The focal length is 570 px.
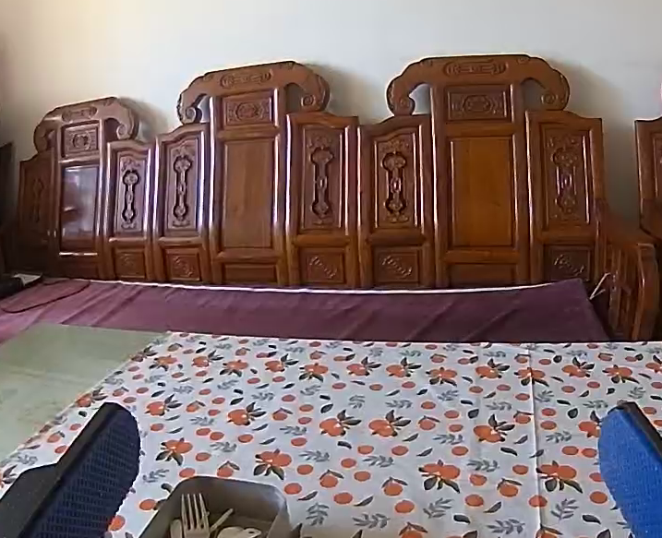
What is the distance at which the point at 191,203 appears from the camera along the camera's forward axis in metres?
1.824

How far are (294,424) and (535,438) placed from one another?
0.323 metres

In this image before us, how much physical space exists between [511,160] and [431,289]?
430mm

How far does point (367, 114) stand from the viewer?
1.679 metres

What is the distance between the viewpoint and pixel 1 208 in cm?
209.1

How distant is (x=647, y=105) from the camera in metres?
1.415

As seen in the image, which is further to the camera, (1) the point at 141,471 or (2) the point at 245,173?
(2) the point at 245,173

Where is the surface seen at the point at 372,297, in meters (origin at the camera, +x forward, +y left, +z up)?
(1.533, -0.112, -0.077)

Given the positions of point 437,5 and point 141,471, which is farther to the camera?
point 437,5

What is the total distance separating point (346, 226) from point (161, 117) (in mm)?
794

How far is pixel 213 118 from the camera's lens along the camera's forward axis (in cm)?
177.8

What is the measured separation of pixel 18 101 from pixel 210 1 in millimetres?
1004

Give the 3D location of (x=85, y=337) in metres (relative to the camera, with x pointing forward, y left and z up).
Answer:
(1.124, 0.522, -0.146)

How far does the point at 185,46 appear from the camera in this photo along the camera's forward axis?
5.883ft

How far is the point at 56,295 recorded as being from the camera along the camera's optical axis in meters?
1.789

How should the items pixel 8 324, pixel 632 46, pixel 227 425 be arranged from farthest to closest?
pixel 8 324
pixel 632 46
pixel 227 425

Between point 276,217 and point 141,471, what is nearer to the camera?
point 141,471

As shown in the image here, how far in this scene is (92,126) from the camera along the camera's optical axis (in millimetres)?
1931

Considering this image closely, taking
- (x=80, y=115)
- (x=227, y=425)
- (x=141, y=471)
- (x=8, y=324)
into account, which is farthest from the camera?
(x=80, y=115)

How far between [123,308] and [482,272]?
3.441 ft

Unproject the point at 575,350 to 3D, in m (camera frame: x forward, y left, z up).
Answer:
(0.882, -0.406, -0.138)

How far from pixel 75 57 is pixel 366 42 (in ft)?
3.768

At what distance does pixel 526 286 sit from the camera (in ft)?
4.850
